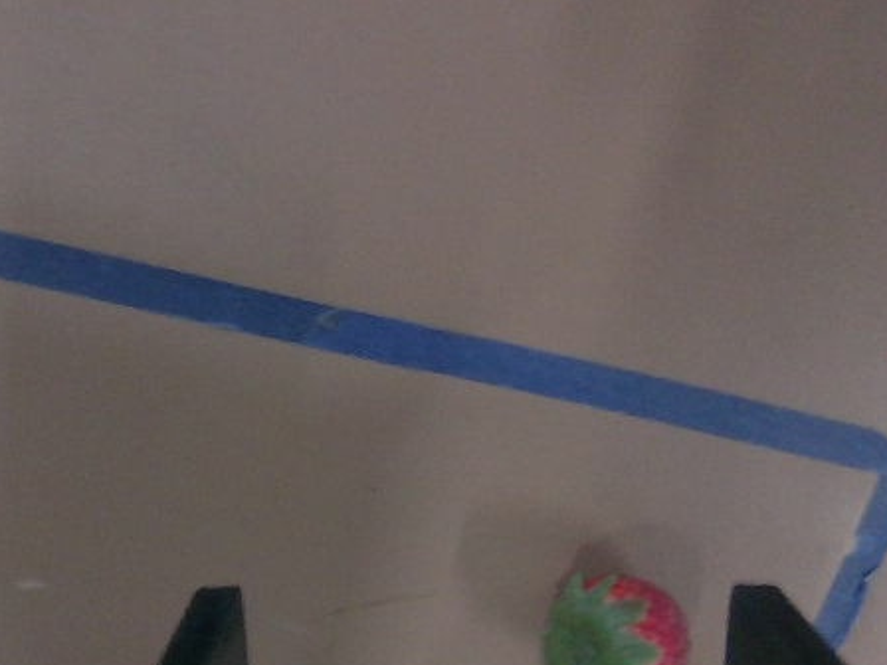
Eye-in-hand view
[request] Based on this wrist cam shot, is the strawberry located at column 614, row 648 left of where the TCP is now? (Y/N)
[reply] N
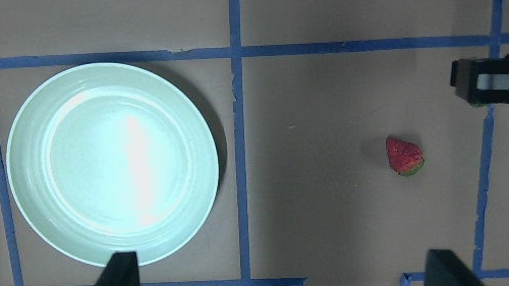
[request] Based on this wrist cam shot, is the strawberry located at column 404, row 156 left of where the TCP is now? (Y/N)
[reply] N
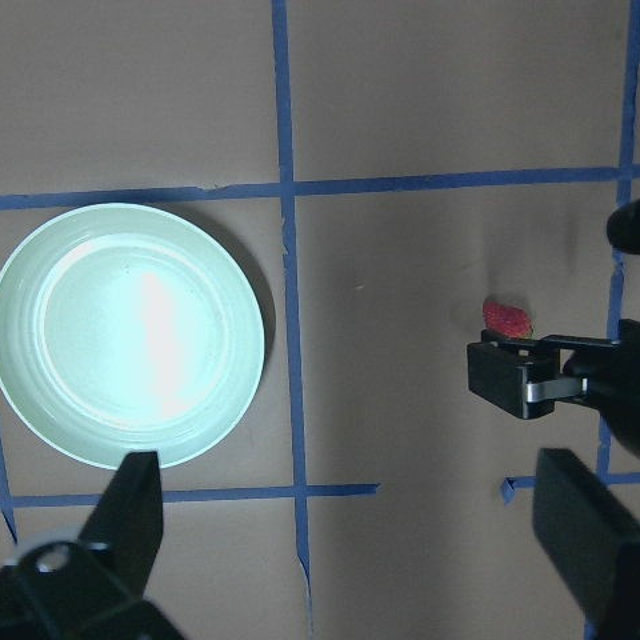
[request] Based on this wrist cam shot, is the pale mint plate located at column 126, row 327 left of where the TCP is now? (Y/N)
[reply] Y
